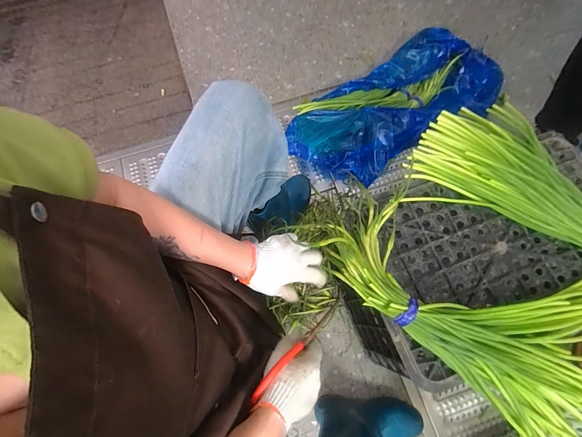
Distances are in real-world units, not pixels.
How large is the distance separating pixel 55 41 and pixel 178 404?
64.48 inches

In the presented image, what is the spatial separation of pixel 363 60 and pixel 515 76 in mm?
489

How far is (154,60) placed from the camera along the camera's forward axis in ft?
3.731

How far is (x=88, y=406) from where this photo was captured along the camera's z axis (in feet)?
0.513

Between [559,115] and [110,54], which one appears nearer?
[559,115]

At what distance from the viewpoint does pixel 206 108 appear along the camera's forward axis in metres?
0.404

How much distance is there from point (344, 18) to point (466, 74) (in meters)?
0.467

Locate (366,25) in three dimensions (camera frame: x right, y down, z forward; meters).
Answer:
(0.260, -0.666, 1.055)

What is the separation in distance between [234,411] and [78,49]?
1507 mm

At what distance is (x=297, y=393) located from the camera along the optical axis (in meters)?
0.363

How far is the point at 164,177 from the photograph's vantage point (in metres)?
0.412

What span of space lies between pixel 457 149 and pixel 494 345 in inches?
13.61

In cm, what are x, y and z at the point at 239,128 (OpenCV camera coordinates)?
(-7.2, -12.3, 40.5)

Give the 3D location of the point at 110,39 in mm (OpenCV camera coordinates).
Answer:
(-745, -732, 1214)

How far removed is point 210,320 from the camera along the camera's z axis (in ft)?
1.237

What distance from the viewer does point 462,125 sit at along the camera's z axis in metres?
0.599

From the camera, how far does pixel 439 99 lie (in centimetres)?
89.8

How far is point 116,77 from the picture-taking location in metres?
1.098

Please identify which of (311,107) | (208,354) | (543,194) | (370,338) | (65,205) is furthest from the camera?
(311,107)

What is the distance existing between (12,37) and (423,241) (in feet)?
6.325

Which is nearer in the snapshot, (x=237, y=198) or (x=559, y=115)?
(x=237, y=198)

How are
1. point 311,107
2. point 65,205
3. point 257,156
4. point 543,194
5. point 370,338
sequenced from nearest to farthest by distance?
1. point 65,205
2. point 257,156
3. point 543,194
4. point 370,338
5. point 311,107
